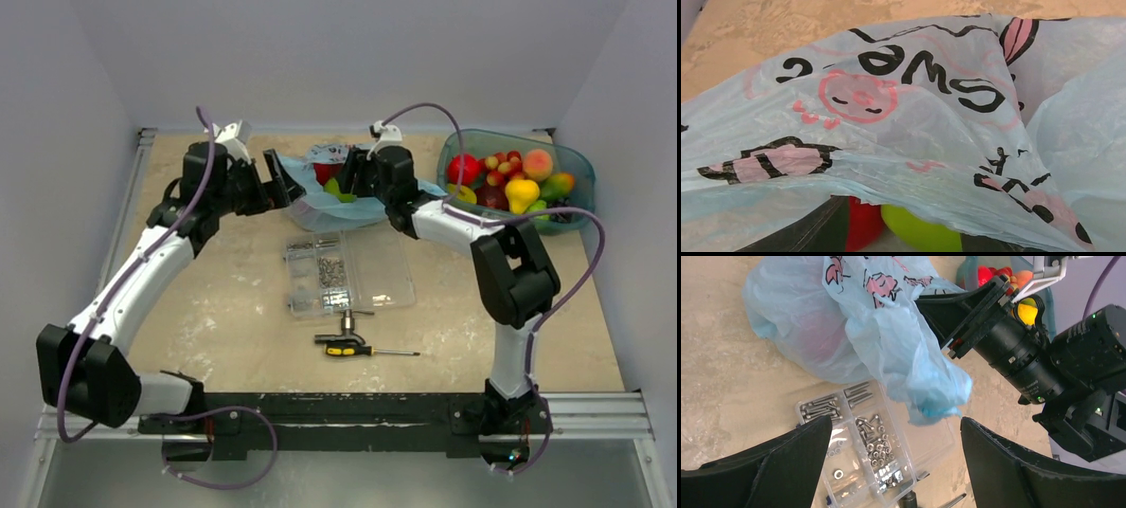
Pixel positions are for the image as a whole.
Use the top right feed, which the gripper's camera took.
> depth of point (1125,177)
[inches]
about 8.2 inches
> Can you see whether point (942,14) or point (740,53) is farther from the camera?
point (740,53)
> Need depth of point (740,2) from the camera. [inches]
about 20.8 inches
